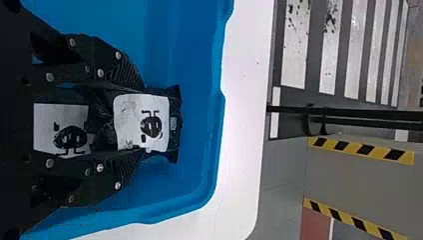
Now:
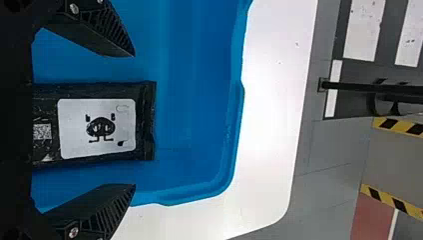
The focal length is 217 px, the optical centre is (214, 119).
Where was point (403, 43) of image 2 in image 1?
[323, 75]
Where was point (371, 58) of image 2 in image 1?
[302, 86]
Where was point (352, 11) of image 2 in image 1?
[285, 47]
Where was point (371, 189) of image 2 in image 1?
[312, 202]
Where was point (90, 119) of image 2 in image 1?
[59, 128]
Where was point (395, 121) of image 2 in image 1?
[325, 139]
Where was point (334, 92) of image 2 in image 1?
[276, 115]
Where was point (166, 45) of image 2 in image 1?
[141, 54]
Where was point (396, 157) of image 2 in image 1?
[329, 171]
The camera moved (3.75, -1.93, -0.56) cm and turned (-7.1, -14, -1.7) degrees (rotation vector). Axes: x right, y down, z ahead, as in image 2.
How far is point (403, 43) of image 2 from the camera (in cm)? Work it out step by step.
Same point in image 1: (323, 75)
Lens distortion: small
Corrected for the turn = (323, 75) rotated by (7.1, 14, 1.7) degrees = (409, 40)
Disparity in x = 409 - 403 = 6 px, too small to triangulate
Depth ~ 187.4 cm
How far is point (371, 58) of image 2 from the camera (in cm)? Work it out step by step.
Same point in image 1: (302, 86)
Lens distortion: small
Corrected for the turn = (302, 86) rotated by (7.1, 14, 1.7) degrees = (378, 54)
Disparity in x = 378 - 371 = 7 px, too small to triangulate
Depth ~ 171.5 cm
